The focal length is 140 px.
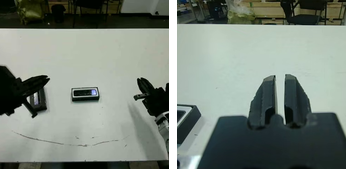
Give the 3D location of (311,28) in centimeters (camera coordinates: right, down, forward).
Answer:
(20.3, -22.9, 53.3)

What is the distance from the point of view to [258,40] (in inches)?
18.52

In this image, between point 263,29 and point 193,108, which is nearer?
point 193,108

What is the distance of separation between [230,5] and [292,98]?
8.485ft

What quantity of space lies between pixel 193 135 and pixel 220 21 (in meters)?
3.727

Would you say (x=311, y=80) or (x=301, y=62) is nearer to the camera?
(x=311, y=80)

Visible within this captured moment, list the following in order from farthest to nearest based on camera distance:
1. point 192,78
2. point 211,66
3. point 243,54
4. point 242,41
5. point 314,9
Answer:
1. point 314,9
2. point 242,41
3. point 243,54
4. point 211,66
5. point 192,78

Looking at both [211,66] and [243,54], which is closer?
[211,66]

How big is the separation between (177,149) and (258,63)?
9.01 inches

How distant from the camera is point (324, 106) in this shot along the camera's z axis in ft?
0.681

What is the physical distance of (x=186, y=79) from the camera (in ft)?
1.034

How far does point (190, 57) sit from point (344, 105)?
401 mm

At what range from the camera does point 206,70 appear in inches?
13.33

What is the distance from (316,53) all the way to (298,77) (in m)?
0.130

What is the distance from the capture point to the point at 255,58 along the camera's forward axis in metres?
0.366

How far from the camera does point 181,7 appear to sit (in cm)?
374.5

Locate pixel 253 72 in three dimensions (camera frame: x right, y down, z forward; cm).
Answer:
(-1.8, -2.6, 31.0)

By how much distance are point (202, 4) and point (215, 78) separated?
412.1cm

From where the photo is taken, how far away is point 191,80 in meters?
0.310

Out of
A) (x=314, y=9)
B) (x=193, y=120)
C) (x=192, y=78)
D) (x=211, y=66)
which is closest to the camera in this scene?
(x=193, y=120)

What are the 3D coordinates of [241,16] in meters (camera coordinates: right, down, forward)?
(-0.311, -1.067, 2.198)

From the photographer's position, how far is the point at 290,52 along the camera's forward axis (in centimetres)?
37.7

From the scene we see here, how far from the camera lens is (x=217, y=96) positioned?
0.259 metres
